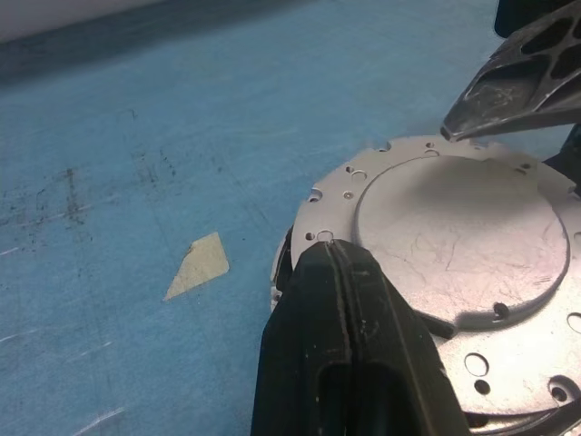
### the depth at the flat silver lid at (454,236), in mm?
Approx. 100 mm

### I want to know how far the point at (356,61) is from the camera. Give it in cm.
Approx. 26.2 cm

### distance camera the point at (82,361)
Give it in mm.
Approx. 127 mm

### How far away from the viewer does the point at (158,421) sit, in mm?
Approx. 111 mm

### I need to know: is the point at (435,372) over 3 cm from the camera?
Yes

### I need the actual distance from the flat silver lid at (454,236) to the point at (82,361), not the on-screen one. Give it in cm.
Approx. 13.2 cm

